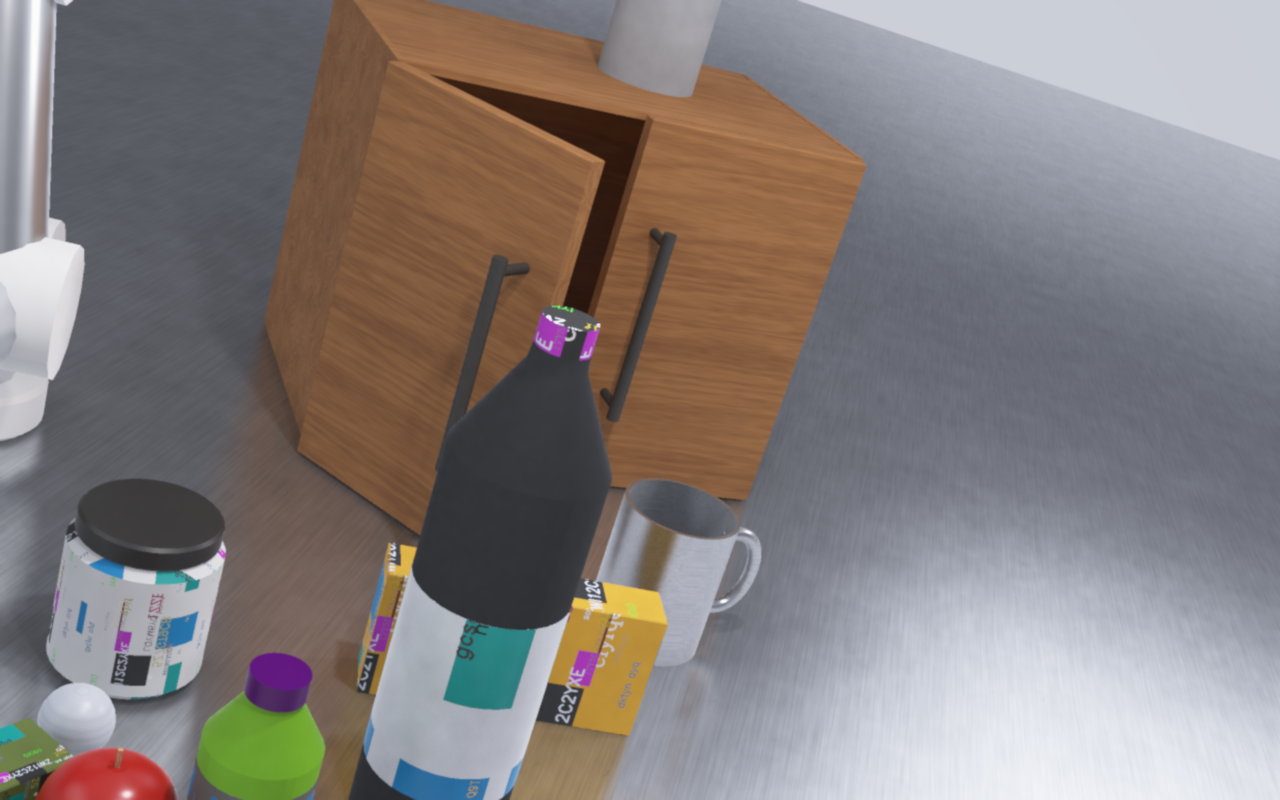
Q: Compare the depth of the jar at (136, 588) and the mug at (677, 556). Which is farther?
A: The mug
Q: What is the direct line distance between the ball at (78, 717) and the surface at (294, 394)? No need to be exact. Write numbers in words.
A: Fifty-one centimetres
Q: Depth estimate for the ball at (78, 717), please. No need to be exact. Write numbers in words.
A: Eighty-three centimetres
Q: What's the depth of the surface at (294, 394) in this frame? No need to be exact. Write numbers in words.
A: One hundred thirty-two centimetres
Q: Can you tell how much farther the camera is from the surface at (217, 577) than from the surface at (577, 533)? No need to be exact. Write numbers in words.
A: Twelve centimetres
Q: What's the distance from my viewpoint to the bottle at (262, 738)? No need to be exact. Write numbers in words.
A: Seventy-four centimetres
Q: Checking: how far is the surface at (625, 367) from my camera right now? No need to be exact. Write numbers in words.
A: One hundred twenty-seven centimetres
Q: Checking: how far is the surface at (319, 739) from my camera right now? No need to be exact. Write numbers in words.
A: Seventy-seven centimetres
